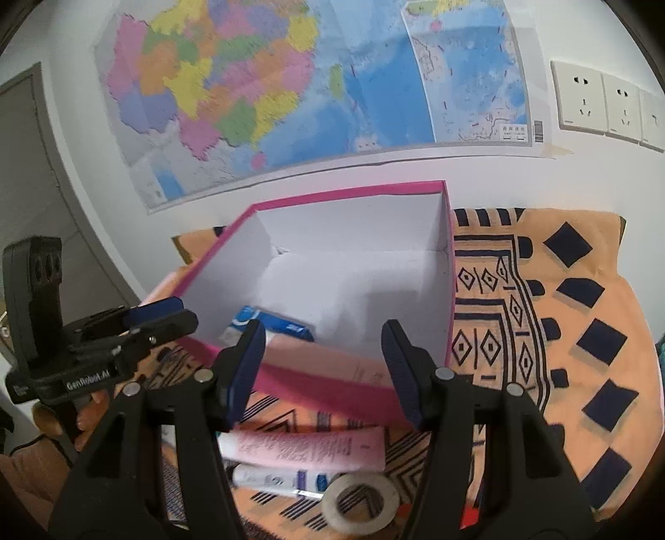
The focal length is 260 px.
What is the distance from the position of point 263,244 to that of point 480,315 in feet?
1.106

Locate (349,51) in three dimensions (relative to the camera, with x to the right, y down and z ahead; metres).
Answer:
(0.033, -0.254, 0.231)

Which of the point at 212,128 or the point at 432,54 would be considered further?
the point at 212,128

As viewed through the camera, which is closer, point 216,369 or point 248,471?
point 216,369

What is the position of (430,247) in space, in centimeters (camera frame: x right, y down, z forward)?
(14.7, -1.9, 32.7)

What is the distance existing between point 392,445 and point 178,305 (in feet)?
0.735

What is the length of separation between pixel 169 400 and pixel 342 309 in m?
0.258

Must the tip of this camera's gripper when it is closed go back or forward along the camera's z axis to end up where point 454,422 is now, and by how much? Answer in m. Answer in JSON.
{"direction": "back", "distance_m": 0.078}

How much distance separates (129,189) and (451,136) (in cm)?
87.3

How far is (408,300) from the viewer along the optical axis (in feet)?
0.930

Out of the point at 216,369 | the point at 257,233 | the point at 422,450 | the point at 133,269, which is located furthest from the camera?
the point at 133,269

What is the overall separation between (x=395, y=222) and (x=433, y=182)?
0.250ft

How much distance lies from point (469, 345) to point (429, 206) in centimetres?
16.7

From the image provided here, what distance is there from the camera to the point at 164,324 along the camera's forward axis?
14.7 cm

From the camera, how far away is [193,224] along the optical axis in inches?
23.06

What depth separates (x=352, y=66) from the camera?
0.802 feet

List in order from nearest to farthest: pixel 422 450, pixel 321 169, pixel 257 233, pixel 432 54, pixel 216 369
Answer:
pixel 216 369
pixel 422 450
pixel 432 54
pixel 321 169
pixel 257 233

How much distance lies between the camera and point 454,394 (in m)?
0.062

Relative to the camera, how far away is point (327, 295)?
13.18 inches

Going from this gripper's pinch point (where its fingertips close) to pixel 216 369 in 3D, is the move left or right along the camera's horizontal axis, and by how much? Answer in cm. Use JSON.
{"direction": "left", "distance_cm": 3.8}

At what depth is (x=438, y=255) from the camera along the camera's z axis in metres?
0.318

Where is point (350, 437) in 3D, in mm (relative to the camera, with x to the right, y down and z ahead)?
(23, 146, 175)

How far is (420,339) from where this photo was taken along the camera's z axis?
239 millimetres

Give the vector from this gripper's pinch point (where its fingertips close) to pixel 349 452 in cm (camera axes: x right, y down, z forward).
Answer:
(2.0, 11.3, 2.8)

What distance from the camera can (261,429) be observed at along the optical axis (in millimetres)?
212

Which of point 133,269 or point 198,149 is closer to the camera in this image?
point 198,149

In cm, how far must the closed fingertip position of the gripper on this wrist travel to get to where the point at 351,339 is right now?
15.2
